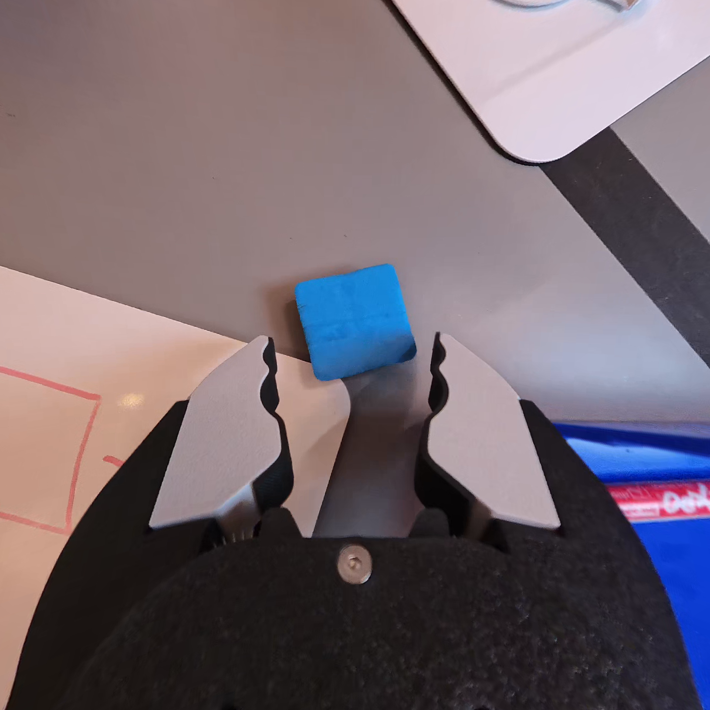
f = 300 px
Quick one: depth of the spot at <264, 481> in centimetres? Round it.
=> roughly 7 cm
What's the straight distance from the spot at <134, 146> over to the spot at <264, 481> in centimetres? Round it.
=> roughly 20 cm
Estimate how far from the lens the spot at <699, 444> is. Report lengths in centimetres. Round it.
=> roughly 14 cm
